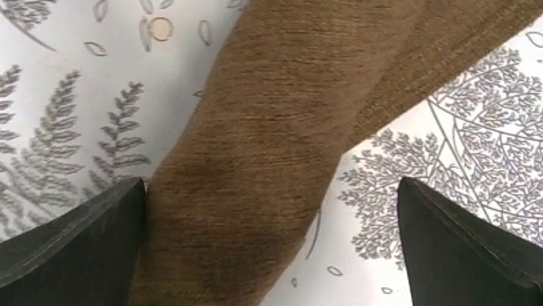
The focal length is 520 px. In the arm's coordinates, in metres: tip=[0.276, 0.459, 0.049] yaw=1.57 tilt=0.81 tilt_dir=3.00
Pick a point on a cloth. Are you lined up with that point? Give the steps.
Cloth: pixel (361, 19)
Spot straight below the gripper: (269, 191)
Gap right in the picture ≈ 0.024 m
Gap up in the picture ≈ 0.048 m
Picture right, in the arm's axes = (cos(yaw), sin(yaw)) = (cos(1.57), sin(1.57)) = (0.001, 1.000)
Picture up, in the arm's axes = (-sin(yaw), cos(yaw)) = (-1.000, 0.001)
Move = gap right · picture right + gap up · picture up = 0.024 · (0.001, 1.000) + 0.048 · (-1.000, 0.001) = (-0.048, 0.024) m
Target = tip + move = (0.276, 0.459) + (-0.048, 0.024) = (0.228, 0.483) m
Distance to move = √((-0.048)² + 0.024²) = 0.054 m
Lined up (within 0.02 m)? 0.054 ≥ 0.02, so no
